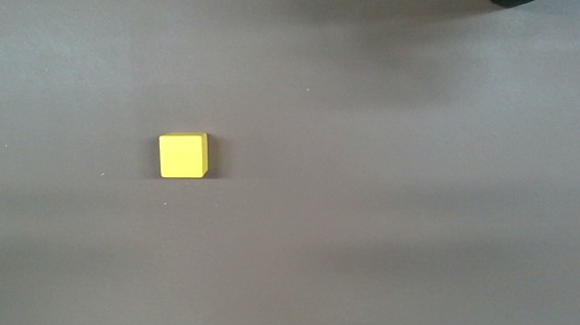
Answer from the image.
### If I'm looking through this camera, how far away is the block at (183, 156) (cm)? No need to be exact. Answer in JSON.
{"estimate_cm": 47}

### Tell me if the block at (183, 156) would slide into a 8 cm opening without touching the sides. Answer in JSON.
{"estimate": true}

